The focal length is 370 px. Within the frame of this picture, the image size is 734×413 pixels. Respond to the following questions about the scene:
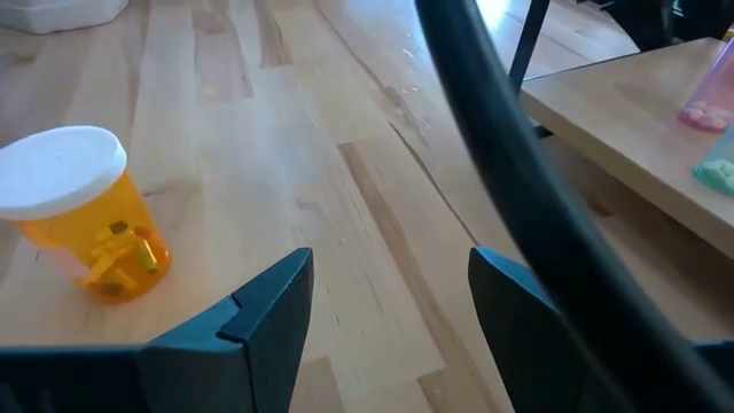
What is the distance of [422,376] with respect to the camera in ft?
0.49

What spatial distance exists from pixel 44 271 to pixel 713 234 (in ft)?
0.98

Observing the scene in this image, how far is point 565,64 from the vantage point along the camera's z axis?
1.164 feet

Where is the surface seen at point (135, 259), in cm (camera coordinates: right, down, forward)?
(-10.0, 2.2, 16.2)

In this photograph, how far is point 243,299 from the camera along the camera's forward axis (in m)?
0.07

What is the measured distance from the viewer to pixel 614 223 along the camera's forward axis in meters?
0.21

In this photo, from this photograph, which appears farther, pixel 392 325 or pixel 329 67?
pixel 329 67

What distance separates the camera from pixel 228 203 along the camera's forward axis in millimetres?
214

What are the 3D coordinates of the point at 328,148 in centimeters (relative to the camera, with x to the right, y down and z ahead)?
(-2.5, -4.0, 25.2)

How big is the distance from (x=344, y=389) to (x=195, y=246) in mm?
105

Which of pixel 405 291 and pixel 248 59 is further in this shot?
pixel 248 59

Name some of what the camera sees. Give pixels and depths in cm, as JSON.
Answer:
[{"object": "white cap", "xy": [63, 168], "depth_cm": 13.3}]

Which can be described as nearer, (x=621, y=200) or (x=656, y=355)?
(x=656, y=355)

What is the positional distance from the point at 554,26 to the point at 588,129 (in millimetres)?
303

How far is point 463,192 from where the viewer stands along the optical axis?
225 mm

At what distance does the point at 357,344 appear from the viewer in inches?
6.18

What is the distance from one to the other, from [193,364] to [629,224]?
0.24 meters

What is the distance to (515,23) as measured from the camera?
429 millimetres
